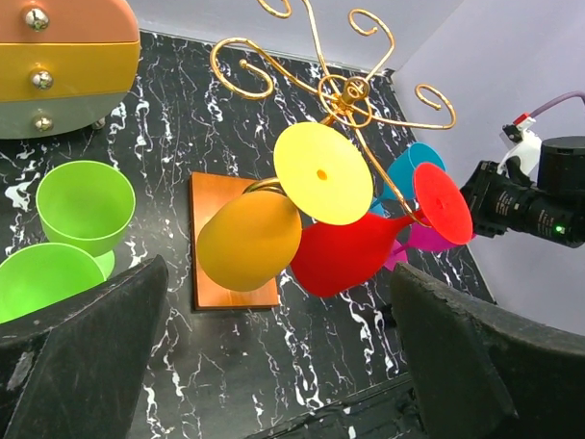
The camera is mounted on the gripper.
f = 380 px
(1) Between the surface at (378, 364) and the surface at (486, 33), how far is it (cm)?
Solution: 75.7 cm
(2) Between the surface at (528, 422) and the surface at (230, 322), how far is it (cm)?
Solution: 48.4 cm
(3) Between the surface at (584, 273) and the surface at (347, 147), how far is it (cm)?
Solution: 69.7 cm
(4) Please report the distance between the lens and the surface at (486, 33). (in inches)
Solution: 33.5 in
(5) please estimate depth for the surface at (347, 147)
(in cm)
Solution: 26.6 cm
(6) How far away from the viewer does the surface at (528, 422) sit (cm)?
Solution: 6.7 cm
